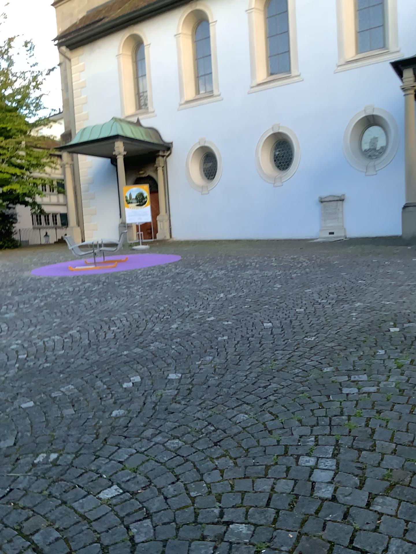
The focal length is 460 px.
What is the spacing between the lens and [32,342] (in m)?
4.80

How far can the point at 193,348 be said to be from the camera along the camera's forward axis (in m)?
4.17

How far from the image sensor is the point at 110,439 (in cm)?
259

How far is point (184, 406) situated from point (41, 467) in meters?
0.92

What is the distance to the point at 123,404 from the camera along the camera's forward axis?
306cm

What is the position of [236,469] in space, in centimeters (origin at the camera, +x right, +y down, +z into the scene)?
(14, 93, 214)

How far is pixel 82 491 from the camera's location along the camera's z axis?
2.12 meters

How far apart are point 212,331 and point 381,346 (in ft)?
5.58

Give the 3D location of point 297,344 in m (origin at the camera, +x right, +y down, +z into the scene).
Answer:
(0.77, 0.63, 3.95)

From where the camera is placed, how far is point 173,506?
6.35 ft

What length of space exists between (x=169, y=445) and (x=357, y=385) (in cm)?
127

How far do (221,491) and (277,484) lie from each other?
0.80 feet

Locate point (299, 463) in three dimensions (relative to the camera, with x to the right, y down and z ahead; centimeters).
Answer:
(42, 89, 213)

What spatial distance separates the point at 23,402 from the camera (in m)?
3.23

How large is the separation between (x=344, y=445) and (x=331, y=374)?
0.97 meters

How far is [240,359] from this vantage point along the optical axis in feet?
12.3

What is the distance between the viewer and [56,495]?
6.91ft
